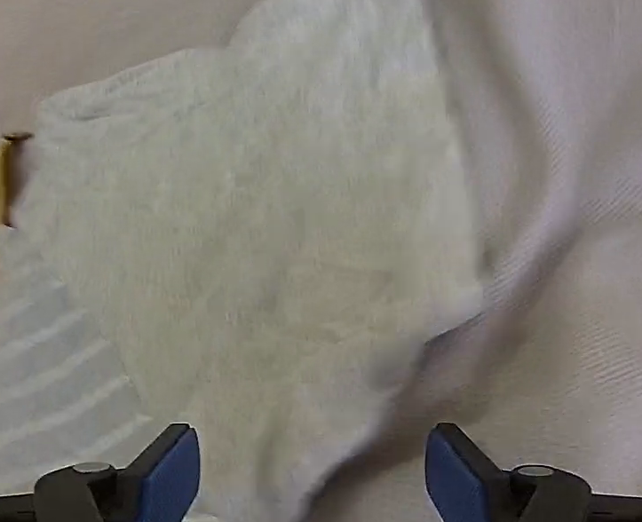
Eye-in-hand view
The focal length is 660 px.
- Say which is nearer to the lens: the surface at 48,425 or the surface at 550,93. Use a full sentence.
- Of the surface at 550,93 and the surface at 48,425, the one nearer the lens is the surface at 550,93.
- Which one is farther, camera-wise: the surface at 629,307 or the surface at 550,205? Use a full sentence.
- Of the surface at 629,307 and the surface at 550,205, the one farther from the camera is the surface at 550,205.
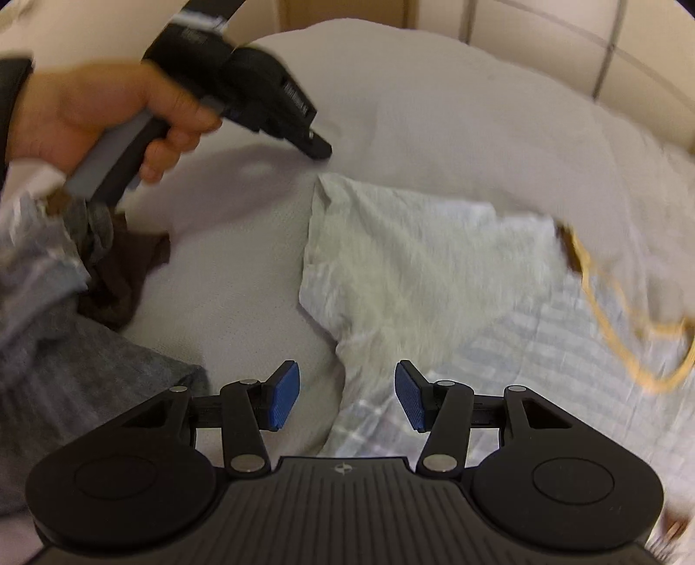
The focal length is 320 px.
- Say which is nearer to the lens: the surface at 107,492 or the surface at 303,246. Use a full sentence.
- Of the surface at 303,246 and the surface at 107,492, the one nearer the lens is the surface at 107,492.
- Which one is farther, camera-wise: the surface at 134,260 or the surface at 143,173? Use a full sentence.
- Of the surface at 134,260 and the surface at 143,173, the one farther from the camera is the surface at 134,260.
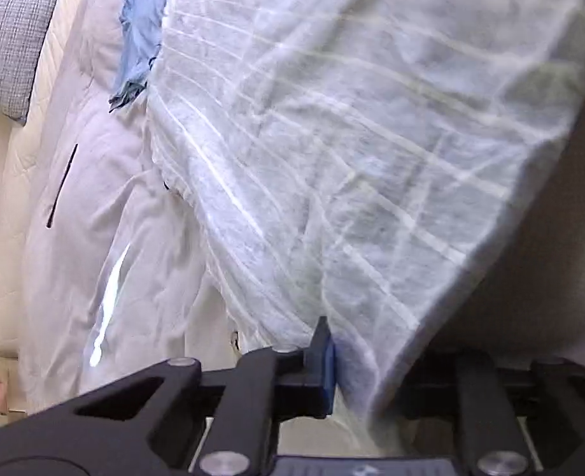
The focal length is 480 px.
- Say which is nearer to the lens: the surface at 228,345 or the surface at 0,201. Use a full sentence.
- Of the surface at 0,201 and the surface at 228,345, the one nearer the lens is the surface at 228,345.
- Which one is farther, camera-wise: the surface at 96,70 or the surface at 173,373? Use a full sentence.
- Of the surface at 96,70 and the surface at 173,373, the one farther from the camera is the surface at 96,70.
